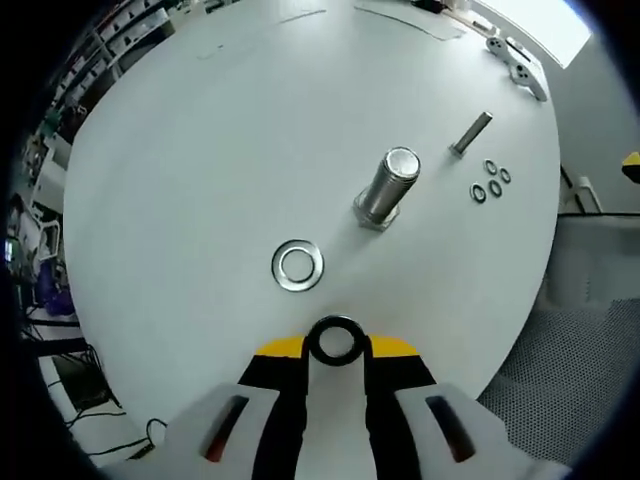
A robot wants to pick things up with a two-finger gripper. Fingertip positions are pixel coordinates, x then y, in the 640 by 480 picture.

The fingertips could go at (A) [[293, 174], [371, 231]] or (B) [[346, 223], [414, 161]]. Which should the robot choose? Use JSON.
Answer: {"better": "B", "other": "misses"}

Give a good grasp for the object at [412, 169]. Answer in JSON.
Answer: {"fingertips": [[345, 167], [426, 216]]}

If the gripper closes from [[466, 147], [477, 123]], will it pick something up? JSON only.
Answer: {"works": true}

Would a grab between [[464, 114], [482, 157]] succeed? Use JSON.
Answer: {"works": true}

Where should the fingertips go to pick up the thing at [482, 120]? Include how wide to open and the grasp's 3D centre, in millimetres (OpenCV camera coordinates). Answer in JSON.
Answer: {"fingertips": [[460, 118], [483, 151]], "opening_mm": 38, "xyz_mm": [121, -95, 136]}

